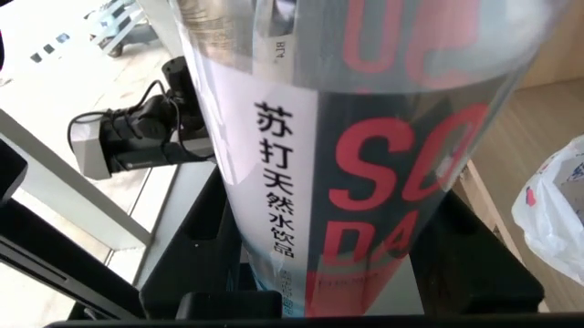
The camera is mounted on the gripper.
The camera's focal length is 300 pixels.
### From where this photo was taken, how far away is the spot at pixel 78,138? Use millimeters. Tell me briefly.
The depth is 495 mm.

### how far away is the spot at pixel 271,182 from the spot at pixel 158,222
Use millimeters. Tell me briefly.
It comes to 1584 mm.

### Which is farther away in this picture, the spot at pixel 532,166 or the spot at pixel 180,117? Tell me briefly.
The spot at pixel 532,166, it's more distant.

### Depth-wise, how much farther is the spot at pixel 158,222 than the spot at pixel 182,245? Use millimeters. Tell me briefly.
1391 mm farther.

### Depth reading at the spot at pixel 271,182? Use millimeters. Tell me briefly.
That's 63 mm.

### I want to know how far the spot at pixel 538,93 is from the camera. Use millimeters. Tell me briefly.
703 mm, roughly.

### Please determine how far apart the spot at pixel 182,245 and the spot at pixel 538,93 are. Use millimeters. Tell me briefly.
It comes to 889 mm.

